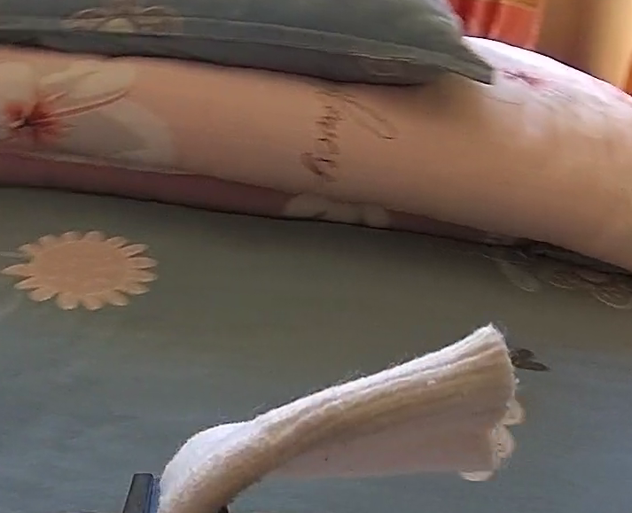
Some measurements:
In the comparison between the point at column 108, row 415 and the point at column 564, row 335, the closer to the camera is the point at column 108, row 415.
From the point at column 468, row 285 to the point at column 108, row 415 it is 394 mm.
The depth of the point at column 46, row 154 is 712 mm.
Seen from the camera, the point at column 468, row 285 lies at a depth of 673 mm.
